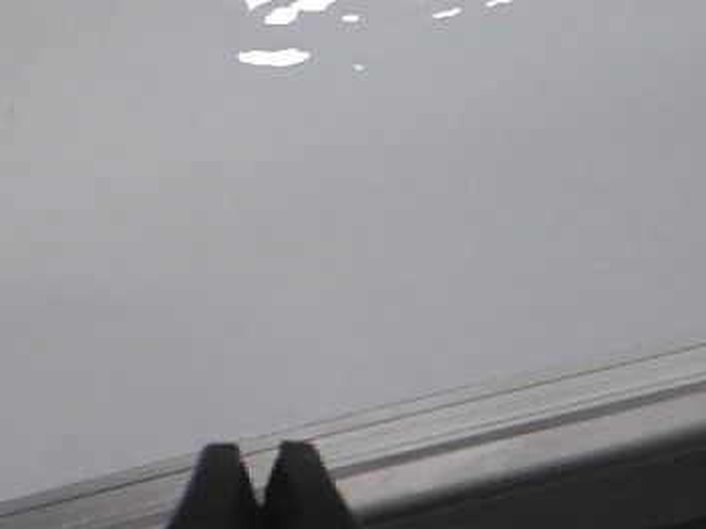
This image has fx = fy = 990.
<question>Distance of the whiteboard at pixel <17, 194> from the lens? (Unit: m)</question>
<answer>Maybe 0.190 m.</answer>
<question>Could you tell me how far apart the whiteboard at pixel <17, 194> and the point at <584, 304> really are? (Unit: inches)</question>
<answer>Estimated: 4.4 in.</answer>
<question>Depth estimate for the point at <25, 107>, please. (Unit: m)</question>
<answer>Its depth is about 0.195 m.</answer>
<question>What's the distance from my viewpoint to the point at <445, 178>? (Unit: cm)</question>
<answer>Somewhere near 19.6 cm.</answer>
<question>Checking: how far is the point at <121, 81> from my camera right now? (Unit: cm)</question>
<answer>Maybe 19.8 cm.</answer>
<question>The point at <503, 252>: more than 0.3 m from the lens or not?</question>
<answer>no</answer>
